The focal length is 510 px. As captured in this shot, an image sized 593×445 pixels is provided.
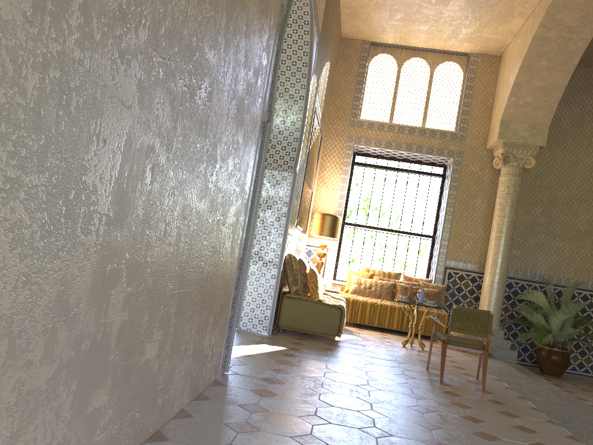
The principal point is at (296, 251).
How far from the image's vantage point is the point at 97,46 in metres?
2.34

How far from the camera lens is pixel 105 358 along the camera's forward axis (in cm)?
294

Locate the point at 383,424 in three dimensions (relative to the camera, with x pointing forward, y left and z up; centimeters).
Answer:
(524, -88, -177)

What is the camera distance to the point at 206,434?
165 inches

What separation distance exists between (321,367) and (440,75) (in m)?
10.6

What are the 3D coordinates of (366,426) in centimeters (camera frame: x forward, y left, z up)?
(509, -69, -174)

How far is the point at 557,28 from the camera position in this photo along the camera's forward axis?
11.2m

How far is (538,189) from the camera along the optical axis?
14092 millimetres

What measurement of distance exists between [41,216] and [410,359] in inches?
330

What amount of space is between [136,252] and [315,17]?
7.26 m

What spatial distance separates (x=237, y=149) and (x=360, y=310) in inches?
343

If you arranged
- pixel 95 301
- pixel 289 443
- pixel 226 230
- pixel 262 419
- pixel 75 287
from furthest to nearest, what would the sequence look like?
pixel 226 230 > pixel 262 419 > pixel 289 443 > pixel 95 301 > pixel 75 287

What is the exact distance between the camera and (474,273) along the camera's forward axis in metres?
14.2

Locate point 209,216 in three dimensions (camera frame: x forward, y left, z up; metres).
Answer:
(4.55, 0.77, 0.30)

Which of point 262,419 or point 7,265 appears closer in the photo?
point 7,265

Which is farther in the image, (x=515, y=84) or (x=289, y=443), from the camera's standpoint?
(x=515, y=84)

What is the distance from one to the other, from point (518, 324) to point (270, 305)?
792cm

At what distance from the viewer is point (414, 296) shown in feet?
44.5

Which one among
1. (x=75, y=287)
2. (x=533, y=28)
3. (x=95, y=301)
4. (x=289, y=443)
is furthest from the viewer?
(x=533, y=28)

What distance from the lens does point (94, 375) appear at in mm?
2844

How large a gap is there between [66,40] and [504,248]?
12826 millimetres

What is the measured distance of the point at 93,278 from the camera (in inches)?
104

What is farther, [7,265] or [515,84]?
[515,84]
